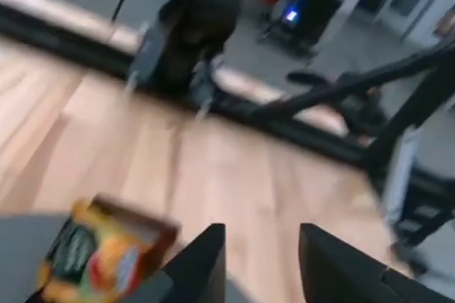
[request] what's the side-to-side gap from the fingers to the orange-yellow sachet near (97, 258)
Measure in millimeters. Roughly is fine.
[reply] 101 millimetres left
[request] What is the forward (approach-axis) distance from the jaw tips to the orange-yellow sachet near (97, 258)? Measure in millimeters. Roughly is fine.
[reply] 118 millimetres
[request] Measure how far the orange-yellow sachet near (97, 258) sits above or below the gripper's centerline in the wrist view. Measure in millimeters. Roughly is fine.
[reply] 81 millimetres down
